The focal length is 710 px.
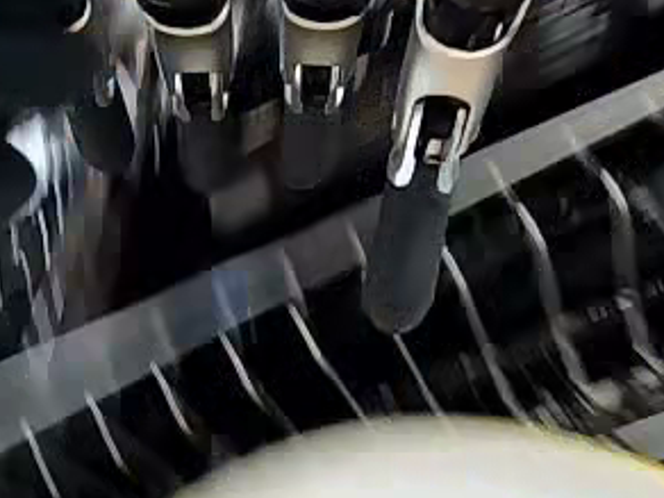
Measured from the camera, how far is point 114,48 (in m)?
0.170

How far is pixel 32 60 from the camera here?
0.061 m

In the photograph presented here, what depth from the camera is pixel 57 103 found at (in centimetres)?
6.7

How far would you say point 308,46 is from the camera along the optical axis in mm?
144

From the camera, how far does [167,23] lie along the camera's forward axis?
5.09 inches
